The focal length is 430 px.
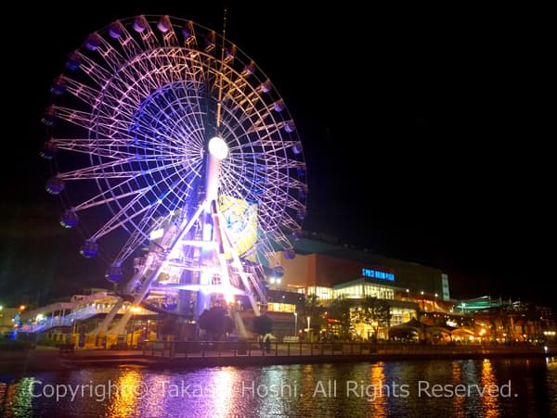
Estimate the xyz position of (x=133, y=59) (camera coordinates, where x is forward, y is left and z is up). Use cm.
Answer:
(3291, 1102, 1133)

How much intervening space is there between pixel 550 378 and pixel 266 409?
65.2ft

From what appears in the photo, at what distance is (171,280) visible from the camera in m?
55.7

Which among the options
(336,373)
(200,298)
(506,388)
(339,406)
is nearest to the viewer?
(339,406)

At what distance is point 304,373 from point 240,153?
2555 centimetres

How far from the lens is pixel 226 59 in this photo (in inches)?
1612

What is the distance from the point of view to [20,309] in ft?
213

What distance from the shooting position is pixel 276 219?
150 feet

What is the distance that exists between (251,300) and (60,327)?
74.0 feet

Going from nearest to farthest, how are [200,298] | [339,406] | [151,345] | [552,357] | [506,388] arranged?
[339,406] → [506,388] → [151,345] → [200,298] → [552,357]

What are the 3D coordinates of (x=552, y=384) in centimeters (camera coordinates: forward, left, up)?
(2141, -1353, -866)

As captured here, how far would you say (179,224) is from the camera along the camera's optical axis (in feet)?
138

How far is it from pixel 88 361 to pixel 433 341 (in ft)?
165

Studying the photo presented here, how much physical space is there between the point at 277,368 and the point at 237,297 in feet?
77.0

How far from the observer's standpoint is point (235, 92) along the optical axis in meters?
43.6

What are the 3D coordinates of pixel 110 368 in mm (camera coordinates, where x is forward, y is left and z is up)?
(22203, 8622, -8170)

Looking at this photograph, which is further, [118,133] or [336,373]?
[118,133]

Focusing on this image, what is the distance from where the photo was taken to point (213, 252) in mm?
44000

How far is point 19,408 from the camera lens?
1175 cm

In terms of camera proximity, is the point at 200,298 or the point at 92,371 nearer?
the point at 92,371

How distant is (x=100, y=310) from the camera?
52531 mm

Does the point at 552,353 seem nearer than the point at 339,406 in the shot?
No

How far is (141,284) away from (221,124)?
18130 millimetres
